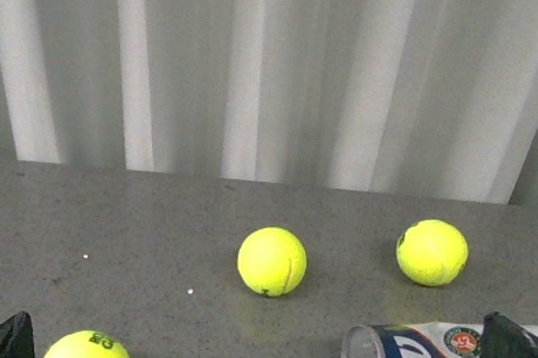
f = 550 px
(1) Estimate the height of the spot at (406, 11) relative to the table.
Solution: 23.9 cm
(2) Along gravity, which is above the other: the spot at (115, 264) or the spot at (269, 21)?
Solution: The spot at (269, 21)
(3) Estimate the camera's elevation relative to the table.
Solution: 34.2 cm
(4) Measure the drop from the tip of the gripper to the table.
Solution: 27.1 cm
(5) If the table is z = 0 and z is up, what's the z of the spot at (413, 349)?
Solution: 7.0 cm
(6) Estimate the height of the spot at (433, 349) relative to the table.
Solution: 6.9 cm
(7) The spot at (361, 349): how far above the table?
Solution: 2.9 cm
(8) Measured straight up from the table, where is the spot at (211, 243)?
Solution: 0.0 cm
